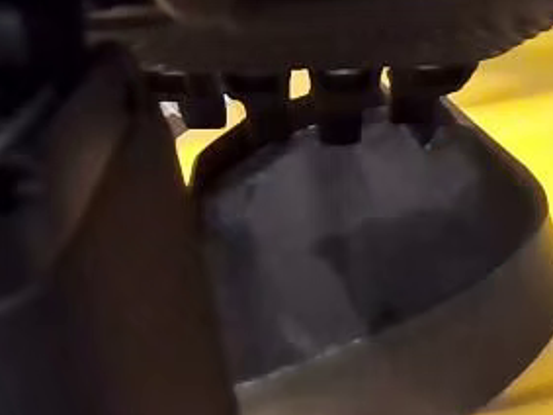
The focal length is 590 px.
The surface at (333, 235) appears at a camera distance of 0.139 m.
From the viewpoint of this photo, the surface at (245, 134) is 0.152 m away.
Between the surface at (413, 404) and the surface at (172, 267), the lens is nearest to the surface at (172, 267).
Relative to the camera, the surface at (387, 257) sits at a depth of 0.134 m.
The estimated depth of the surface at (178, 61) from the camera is 0.079 m.
